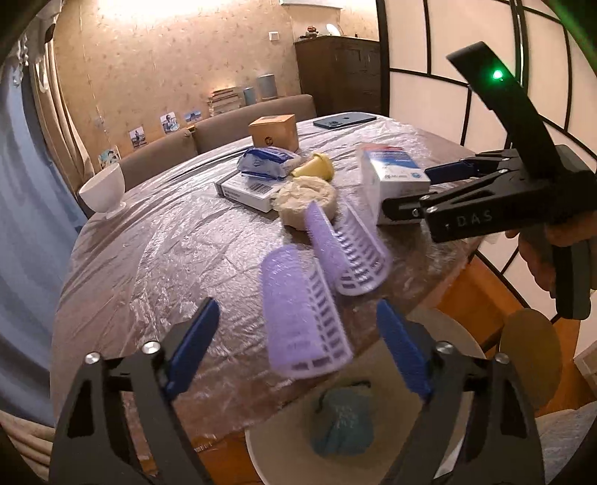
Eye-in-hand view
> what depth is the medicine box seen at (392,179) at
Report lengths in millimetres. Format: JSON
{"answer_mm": 152}
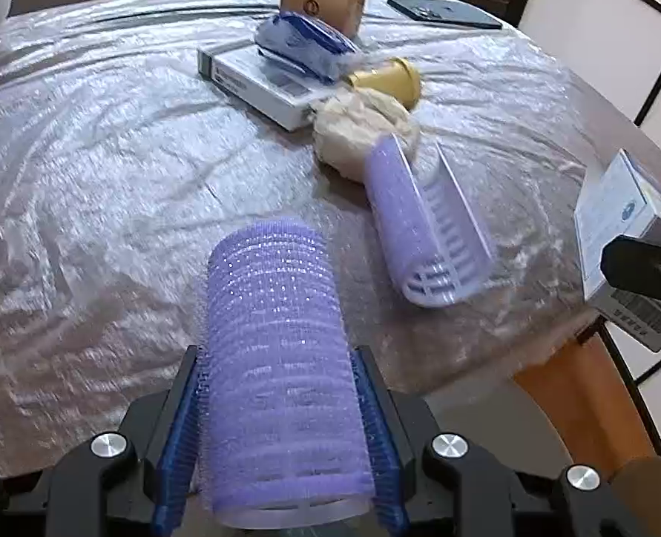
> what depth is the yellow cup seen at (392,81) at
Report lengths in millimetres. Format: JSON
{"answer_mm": 230}
